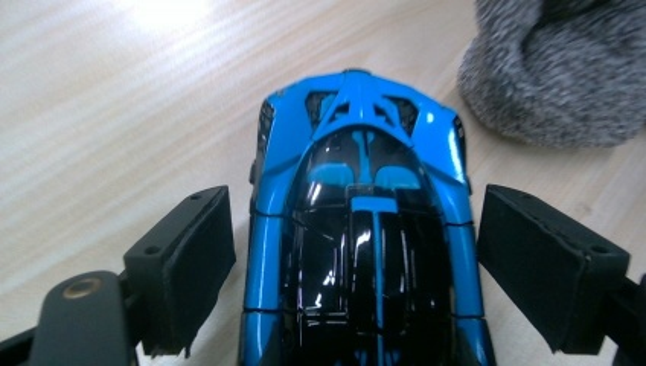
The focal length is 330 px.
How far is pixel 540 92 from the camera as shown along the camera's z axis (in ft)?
0.341

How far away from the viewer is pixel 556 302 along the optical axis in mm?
64

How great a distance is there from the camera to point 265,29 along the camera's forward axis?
0.151 metres

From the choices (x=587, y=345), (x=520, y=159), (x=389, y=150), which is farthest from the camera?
(x=520, y=159)

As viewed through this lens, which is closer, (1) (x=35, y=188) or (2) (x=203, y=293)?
(2) (x=203, y=293)

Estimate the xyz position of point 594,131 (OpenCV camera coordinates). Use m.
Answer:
(0.094, -0.017, 0.112)

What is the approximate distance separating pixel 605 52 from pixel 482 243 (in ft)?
0.256

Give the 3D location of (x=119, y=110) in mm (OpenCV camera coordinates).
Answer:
(-79, -28, 128)

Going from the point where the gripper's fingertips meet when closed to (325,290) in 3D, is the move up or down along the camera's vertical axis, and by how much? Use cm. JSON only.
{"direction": "down", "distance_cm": 1.8}

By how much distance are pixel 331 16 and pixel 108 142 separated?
11.2cm

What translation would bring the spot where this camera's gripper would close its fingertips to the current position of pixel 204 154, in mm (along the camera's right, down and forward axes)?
(-54, -17, 11)

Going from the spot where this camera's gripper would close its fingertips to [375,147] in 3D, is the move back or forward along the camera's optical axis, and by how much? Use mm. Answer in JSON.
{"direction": "back", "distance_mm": 25}

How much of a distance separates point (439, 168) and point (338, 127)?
0.029 m

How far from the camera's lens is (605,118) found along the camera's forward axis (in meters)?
0.109

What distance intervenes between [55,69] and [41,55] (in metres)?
0.010

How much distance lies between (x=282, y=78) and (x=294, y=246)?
8.6 centimetres

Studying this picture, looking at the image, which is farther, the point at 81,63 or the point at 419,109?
the point at 81,63

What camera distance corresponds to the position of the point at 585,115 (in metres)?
0.108

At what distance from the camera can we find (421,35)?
0.516 feet

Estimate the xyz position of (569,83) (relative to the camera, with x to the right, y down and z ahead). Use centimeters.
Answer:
(7.9, -3.2, 10.5)

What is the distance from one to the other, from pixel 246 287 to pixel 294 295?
1.2 cm

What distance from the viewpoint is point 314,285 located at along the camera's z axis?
7.5 centimetres

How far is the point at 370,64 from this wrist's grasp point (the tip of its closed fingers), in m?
0.070

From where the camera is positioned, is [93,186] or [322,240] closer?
[322,240]

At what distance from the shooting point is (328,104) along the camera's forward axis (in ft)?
0.302

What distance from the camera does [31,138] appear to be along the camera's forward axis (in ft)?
0.396

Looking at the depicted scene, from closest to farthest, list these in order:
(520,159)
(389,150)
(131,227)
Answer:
(389,150), (131,227), (520,159)
